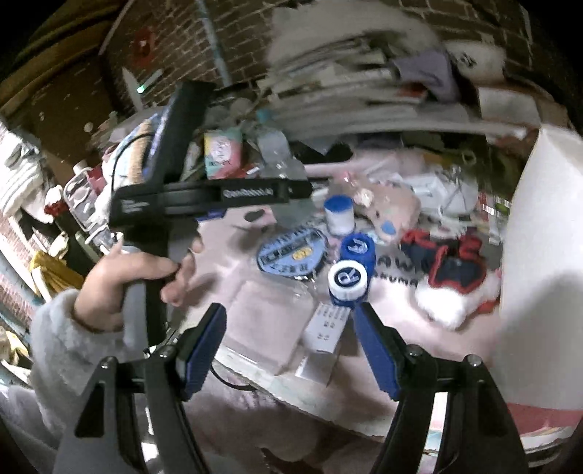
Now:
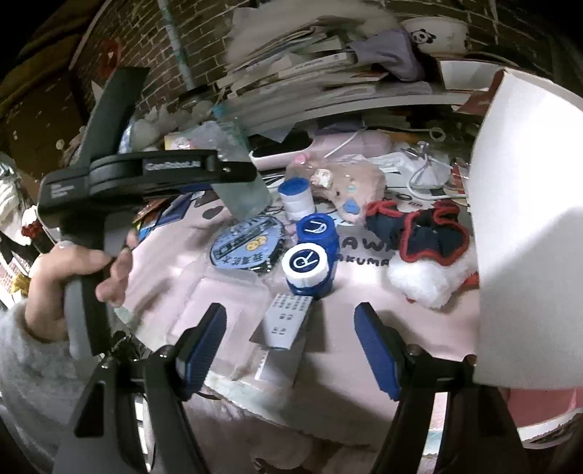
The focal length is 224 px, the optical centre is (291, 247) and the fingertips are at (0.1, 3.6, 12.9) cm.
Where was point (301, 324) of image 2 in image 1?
[341, 332]
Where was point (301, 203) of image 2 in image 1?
[344, 220]
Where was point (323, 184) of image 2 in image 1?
[364, 204]
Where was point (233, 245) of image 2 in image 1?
[280, 253]
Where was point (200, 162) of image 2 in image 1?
[273, 190]
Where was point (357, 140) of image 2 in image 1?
[394, 157]
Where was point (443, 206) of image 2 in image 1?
[468, 240]
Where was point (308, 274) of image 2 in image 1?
[350, 289]
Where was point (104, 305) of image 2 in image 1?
[165, 305]
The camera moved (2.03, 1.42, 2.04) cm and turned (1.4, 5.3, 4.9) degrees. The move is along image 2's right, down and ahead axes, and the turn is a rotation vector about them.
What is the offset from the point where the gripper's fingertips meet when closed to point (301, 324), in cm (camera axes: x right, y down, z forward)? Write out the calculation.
Match in image 1: (341, 332)
Lens distortion: too large to triangulate
Estimated depth ≈ 12.4 cm
Right of the camera ≈ 0.6 cm
Down from the camera ≈ 4.5 cm
From the fingertips = (right, down, depth) - fingertips = (0.6, 4.5, 12.4) - (0.1, 3.6, 12.9) = (0.5, 0.9, -0.5) cm
Between the fingers? yes
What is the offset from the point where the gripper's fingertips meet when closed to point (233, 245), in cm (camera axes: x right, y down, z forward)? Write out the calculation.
Match in image 1: (280, 253)
Lens distortion: small
Without the rotation = (280, 253) rotated by (-1.4, -5.3, -4.9) degrees = (260, 260)
Shift in x = 260 - 233 = 27 px
Pixels from centre = 260 - 291 = -31 px
Depth = (focal length * move right - pixels from centre * move ahead) / shift = (224 * 2.03 - (-31) * 2.04) / 27 = (454.72 - (-63.24)) / 27 = 517.96 / 27 = 19.2 cm
Right of the camera = (x - centre x) * depth / focal length = (233 - 291) * 19.2 / 224 = -5.0 cm
Down from the camera = (y - centre y) * depth / focal length = (245 - 247) * 19.2 / 224 = -0.2 cm
From the fingertips = (right, down, depth) - fingertips = (-5.0, -0.2, 19.2) - (0.1, 3.6, 12.9) = (-5.1, -3.8, 6.3) cm
Between the fingers? no
